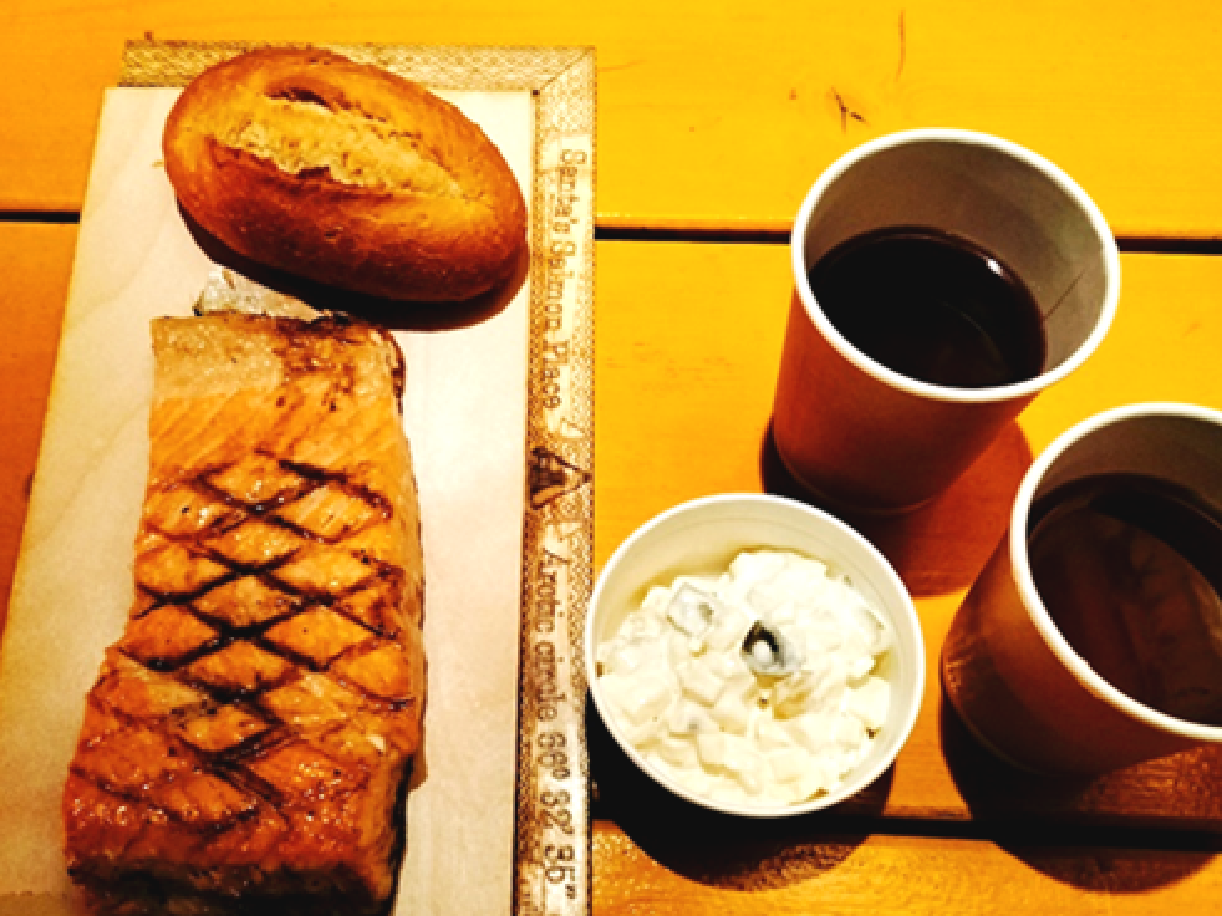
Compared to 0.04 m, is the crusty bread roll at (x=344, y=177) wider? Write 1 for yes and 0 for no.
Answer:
1
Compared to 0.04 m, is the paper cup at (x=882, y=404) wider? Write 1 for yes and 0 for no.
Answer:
1
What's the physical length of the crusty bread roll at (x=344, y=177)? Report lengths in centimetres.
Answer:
about 11.3 cm
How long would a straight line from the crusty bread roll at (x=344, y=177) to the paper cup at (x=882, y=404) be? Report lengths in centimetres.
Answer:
about 17.5 cm
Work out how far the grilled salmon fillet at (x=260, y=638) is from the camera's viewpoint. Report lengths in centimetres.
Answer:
about 36.0 cm
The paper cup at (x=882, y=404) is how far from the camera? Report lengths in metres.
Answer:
about 0.338 m
